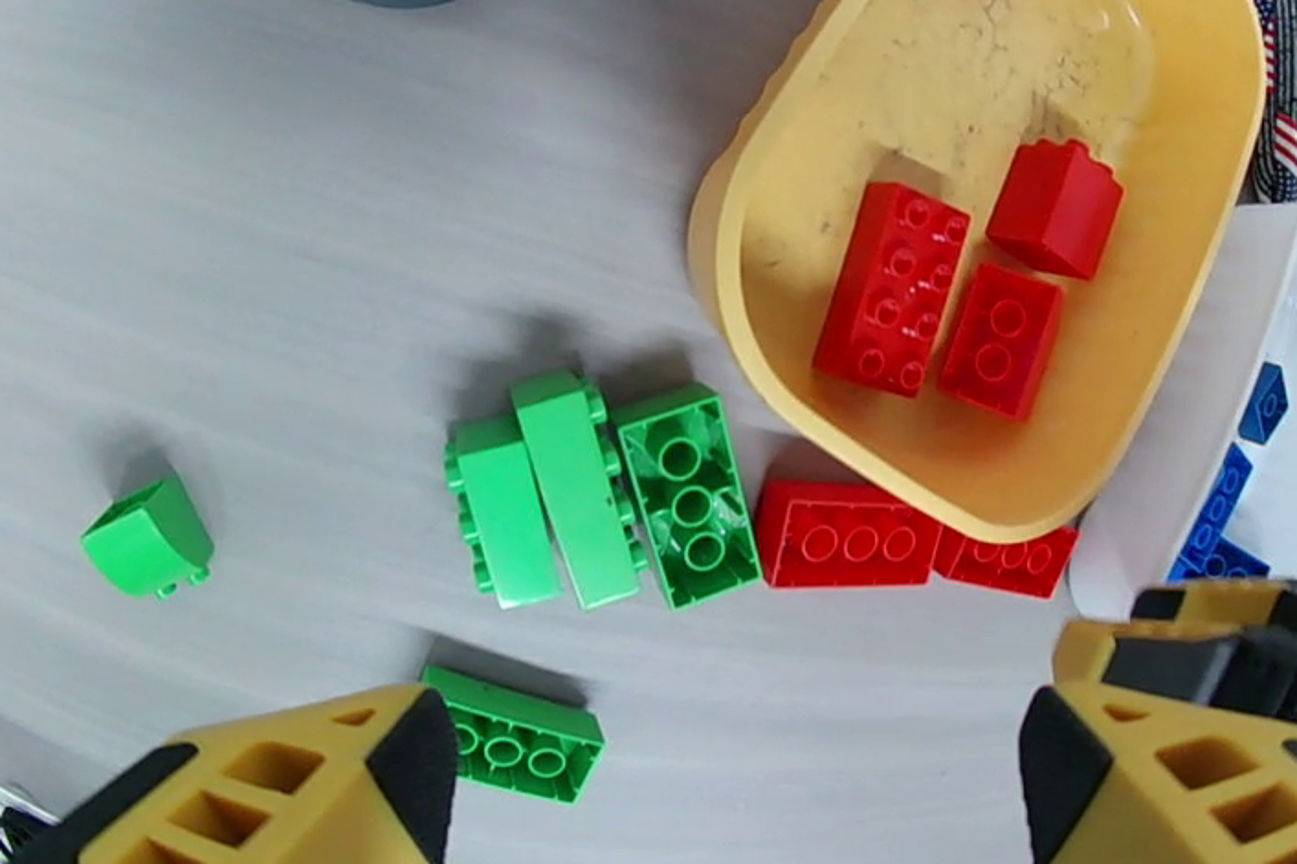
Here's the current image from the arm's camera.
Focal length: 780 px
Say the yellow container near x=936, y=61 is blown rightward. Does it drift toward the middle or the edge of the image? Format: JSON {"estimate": "the edge"}
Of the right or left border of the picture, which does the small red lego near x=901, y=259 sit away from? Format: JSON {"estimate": "left"}
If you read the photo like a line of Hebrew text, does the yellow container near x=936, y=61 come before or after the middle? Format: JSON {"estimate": "before"}
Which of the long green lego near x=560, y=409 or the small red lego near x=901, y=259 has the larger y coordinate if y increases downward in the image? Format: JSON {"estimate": "the long green lego"}
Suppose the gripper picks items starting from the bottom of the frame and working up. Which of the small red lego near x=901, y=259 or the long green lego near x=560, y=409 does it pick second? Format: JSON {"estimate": "the small red lego"}
